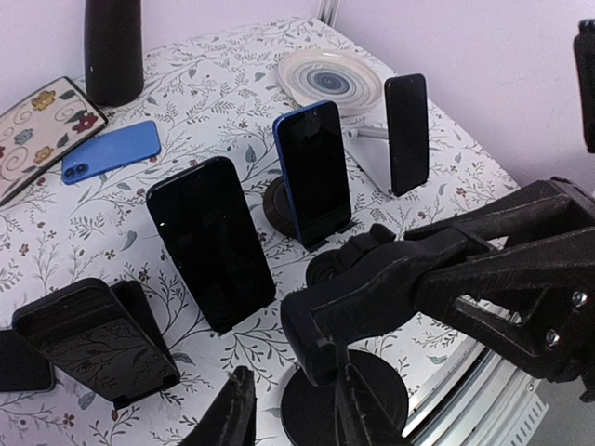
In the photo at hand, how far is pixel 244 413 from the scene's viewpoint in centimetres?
7.6

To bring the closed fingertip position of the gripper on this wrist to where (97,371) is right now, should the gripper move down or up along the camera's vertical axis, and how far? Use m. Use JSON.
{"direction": "down", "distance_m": 0.061}

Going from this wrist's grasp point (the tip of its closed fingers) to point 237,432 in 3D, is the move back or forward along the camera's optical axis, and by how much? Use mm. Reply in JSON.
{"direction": "back", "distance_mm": 26}

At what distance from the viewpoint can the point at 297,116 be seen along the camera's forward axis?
10.53 inches

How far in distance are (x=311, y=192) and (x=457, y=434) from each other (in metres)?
0.308

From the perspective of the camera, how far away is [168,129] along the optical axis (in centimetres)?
41.7

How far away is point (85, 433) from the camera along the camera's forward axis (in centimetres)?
21.0

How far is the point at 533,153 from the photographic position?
1.524 feet

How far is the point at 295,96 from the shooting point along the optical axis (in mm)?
457

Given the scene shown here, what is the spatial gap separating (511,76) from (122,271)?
665mm

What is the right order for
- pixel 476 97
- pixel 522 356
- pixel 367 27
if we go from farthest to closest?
1. pixel 367 27
2. pixel 476 97
3. pixel 522 356

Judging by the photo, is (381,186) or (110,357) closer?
(110,357)

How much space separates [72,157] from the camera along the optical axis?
0.362m

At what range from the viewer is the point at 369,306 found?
0.313 ft

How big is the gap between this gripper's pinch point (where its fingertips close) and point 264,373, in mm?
208

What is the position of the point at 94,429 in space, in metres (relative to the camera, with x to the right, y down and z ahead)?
(-0.191, 0.202, 0.215)

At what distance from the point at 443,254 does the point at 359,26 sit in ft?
2.437

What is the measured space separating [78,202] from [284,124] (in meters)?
0.281

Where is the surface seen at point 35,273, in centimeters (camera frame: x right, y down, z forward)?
(-30.1, 6.4, 28.1)

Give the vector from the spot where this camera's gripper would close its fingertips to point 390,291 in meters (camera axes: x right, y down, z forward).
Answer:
(0.030, -0.029, 0.003)

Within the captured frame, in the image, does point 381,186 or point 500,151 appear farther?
point 500,151

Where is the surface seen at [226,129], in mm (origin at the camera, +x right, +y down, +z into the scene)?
(-96, -126, 431)

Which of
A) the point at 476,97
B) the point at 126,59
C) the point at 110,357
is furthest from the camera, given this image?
the point at 476,97

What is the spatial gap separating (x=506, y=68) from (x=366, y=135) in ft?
1.049

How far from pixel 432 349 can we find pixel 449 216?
0.192 meters

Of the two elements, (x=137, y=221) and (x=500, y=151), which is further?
(x=500, y=151)

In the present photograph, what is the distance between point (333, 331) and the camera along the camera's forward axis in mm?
94
